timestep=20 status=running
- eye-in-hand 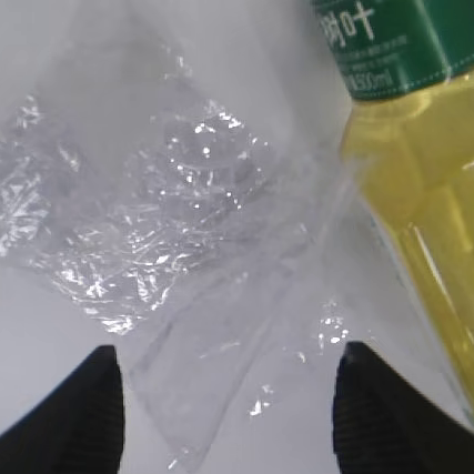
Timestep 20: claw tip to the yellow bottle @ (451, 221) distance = 2.5 in
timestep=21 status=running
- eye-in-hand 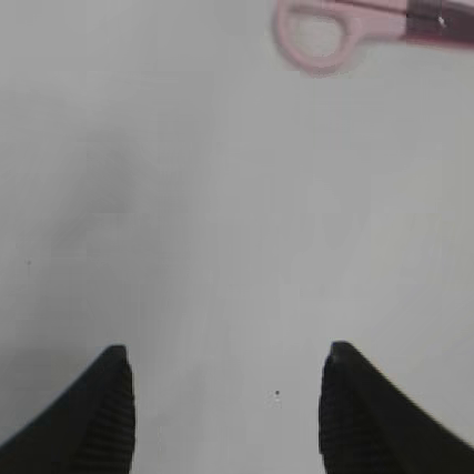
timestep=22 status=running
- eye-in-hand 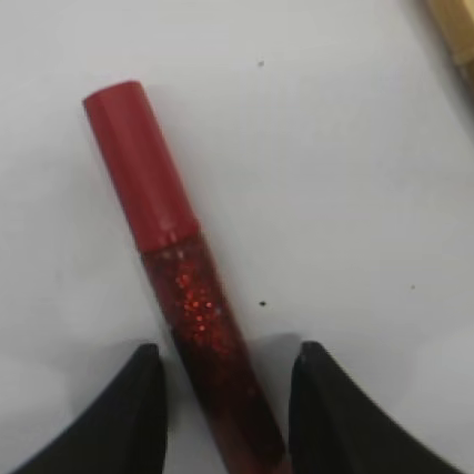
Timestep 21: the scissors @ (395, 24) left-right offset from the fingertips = 2.8 in to the right
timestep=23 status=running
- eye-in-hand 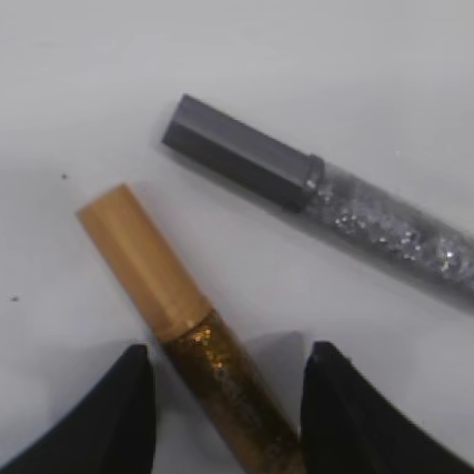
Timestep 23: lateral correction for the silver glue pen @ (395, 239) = Right
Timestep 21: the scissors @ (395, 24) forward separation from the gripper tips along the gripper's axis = 5.5 in
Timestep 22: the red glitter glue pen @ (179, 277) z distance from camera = 4.3 in
